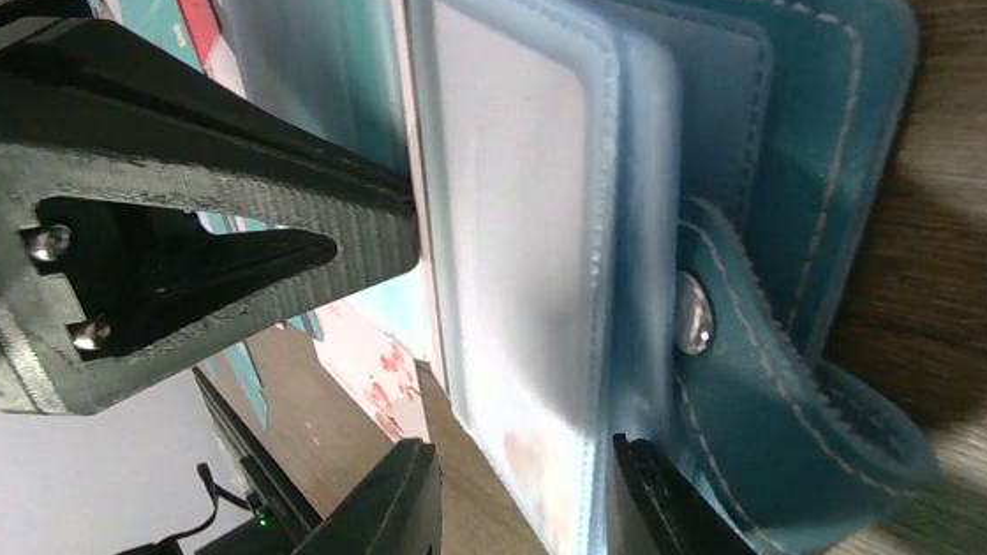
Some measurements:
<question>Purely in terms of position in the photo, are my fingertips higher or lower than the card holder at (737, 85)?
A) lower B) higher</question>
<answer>A</answer>
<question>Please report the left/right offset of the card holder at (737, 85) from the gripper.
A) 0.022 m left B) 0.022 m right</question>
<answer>B</answer>
